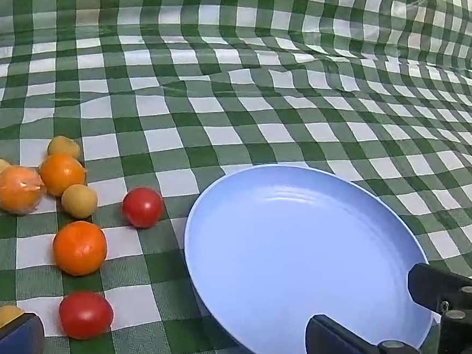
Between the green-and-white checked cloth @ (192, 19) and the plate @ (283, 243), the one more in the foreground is the plate.
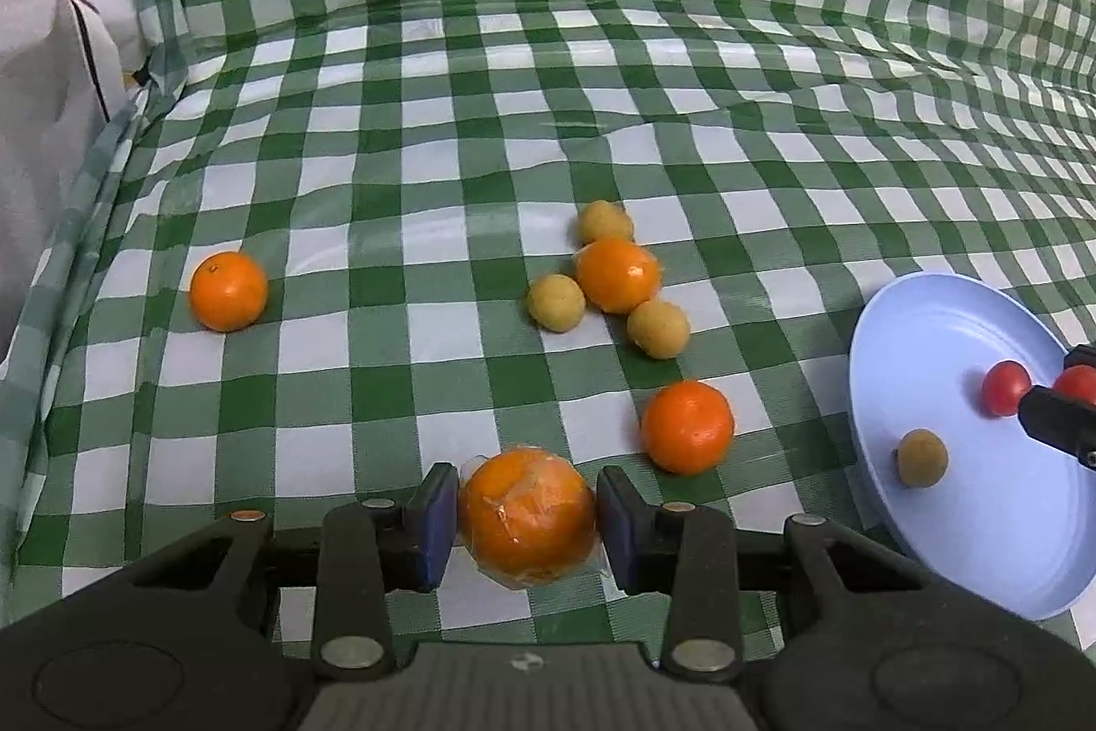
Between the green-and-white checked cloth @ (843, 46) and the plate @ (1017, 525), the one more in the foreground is the plate.
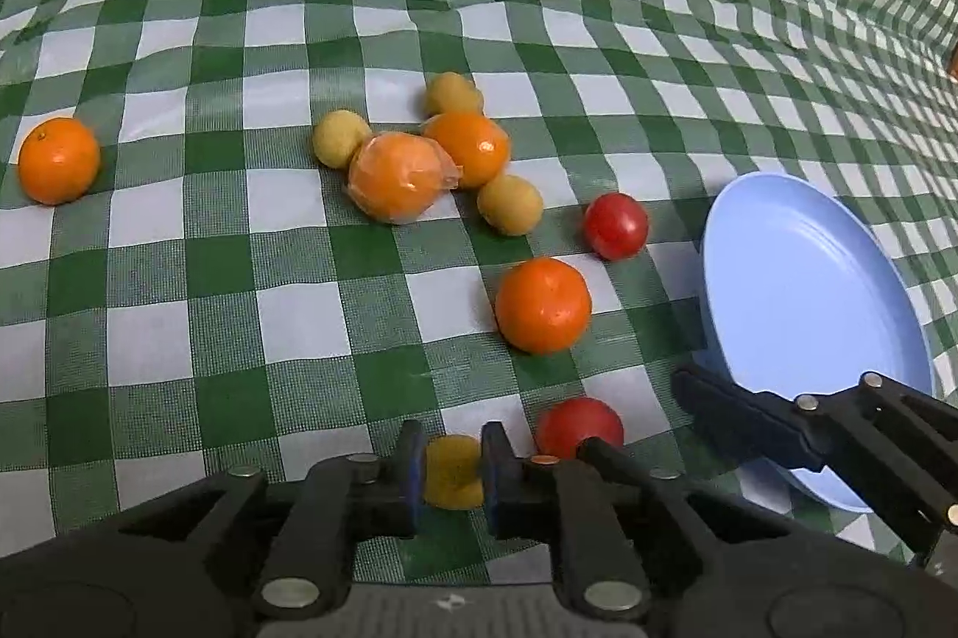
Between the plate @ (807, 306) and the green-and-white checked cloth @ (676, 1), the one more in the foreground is the plate.
